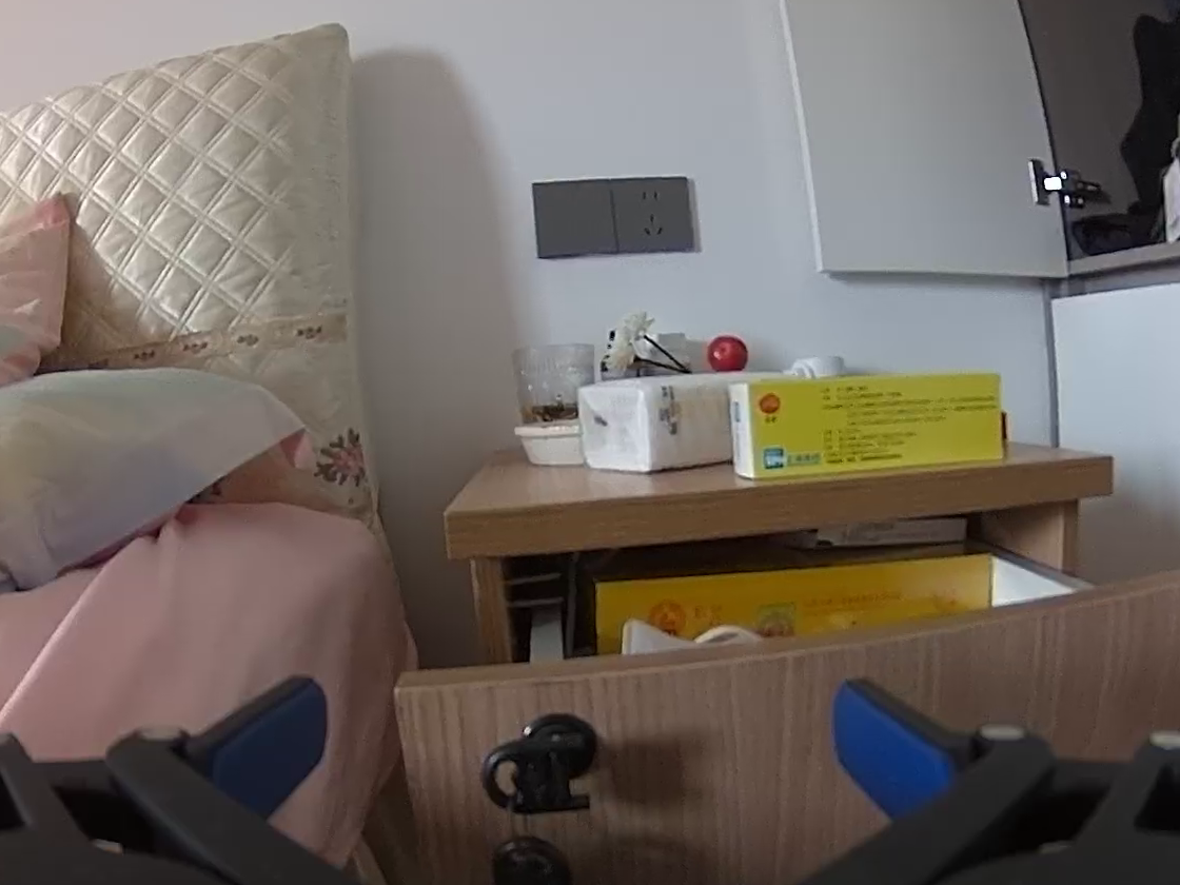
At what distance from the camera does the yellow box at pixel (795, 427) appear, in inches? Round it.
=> 16 in
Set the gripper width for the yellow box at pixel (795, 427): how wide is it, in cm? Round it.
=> 5 cm
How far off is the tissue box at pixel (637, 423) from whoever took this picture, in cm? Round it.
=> 49 cm
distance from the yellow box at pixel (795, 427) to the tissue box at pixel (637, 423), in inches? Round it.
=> 4 in
